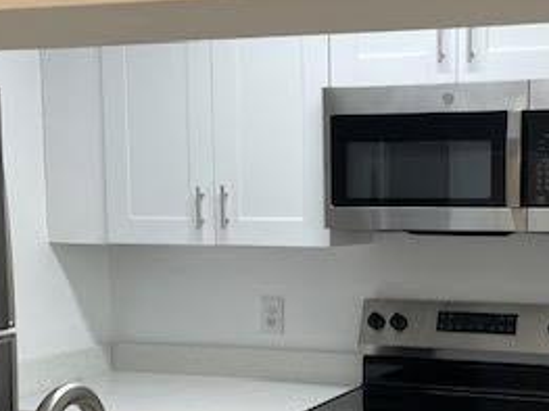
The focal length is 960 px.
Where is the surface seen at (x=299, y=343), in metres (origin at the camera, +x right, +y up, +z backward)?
(0.08, -0.47, -3.24)

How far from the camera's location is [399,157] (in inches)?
105

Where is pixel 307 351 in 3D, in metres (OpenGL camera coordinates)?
(0.11, -0.49, -3.21)

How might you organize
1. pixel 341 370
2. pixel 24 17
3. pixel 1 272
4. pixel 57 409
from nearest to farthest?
pixel 24 17 < pixel 57 409 < pixel 1 272 < pixel 341 370

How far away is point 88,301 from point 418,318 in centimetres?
119

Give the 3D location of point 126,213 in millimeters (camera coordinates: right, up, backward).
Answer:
(-463, -31, -3147)

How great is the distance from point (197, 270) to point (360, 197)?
0.89 metres

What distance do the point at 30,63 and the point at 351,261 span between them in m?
1.20

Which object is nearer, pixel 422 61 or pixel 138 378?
pixel 422 61

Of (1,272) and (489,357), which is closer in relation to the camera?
(1,272)

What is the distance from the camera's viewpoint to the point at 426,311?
2982 millimetres

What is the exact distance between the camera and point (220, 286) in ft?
11.1

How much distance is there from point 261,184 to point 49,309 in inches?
34.8

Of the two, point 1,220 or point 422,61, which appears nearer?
point 1,220

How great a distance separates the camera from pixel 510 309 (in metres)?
2.88

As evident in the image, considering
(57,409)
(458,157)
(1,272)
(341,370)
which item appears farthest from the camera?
(341,370)

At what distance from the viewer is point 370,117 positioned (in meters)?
2.69

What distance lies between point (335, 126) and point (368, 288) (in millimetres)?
630

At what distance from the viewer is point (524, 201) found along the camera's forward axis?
2496 millimetres

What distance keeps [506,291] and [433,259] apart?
0.26 meters

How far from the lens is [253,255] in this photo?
3.31 m

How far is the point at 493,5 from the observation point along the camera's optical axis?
2.26 feet

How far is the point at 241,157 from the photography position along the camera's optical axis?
9.72 ft
